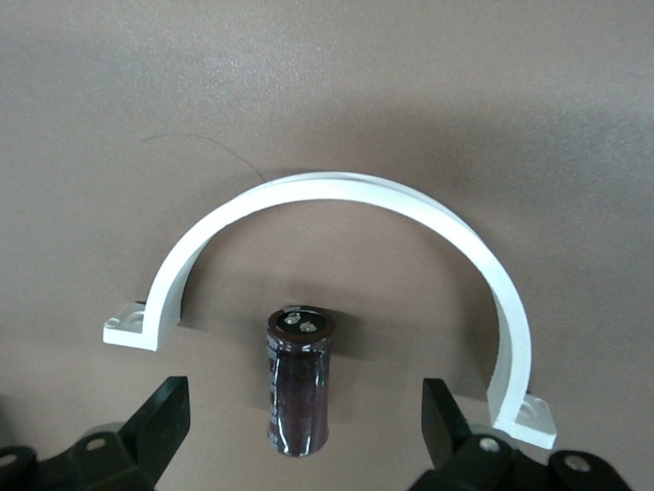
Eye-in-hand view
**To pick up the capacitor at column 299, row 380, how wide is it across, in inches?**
About 1.0 inches, judging by the image.

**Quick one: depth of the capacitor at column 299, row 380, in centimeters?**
16.4 centimeters or so.

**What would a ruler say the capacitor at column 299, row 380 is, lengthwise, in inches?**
It's about 2.7 inches long.

